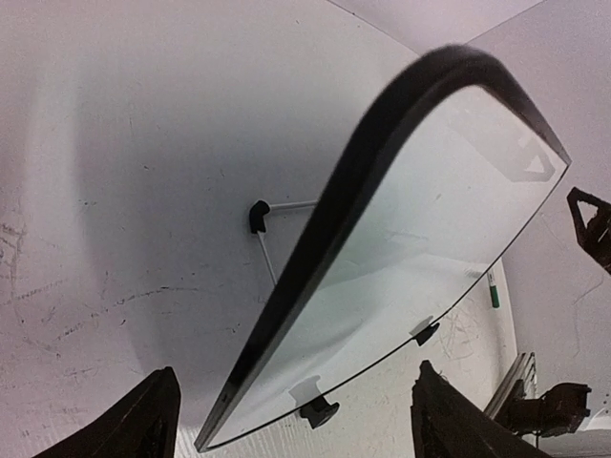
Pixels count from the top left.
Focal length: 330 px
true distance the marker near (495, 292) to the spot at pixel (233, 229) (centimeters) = 51.6
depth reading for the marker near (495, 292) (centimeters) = 51.6
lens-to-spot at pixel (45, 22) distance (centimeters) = 16.7
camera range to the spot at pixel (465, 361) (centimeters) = 39.7
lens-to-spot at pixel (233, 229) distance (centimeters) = 23.1
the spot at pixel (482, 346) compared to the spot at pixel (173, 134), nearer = spot at pixel (173, 134)
